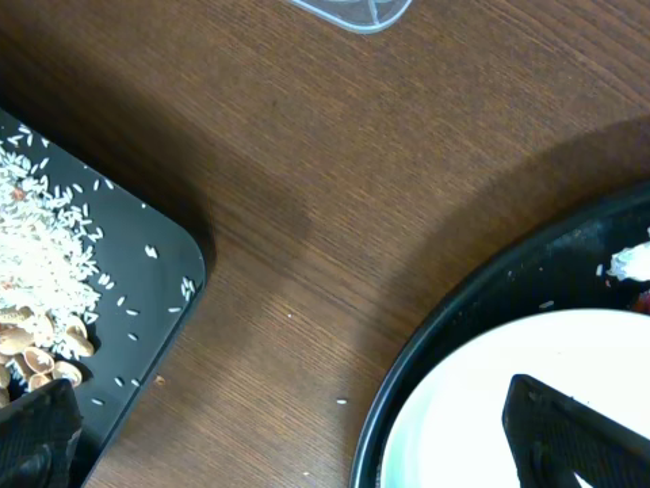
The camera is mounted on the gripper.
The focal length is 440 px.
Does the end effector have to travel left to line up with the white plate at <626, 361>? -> No
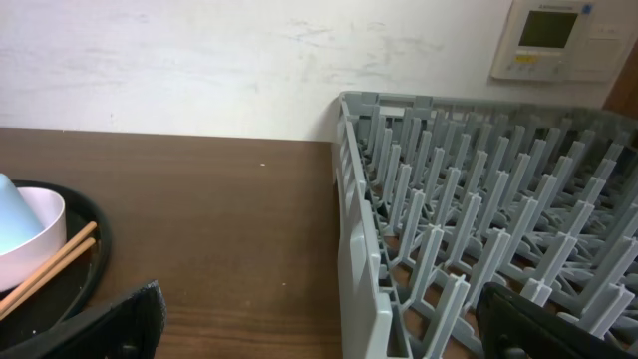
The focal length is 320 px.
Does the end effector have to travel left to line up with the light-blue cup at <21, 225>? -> Yes
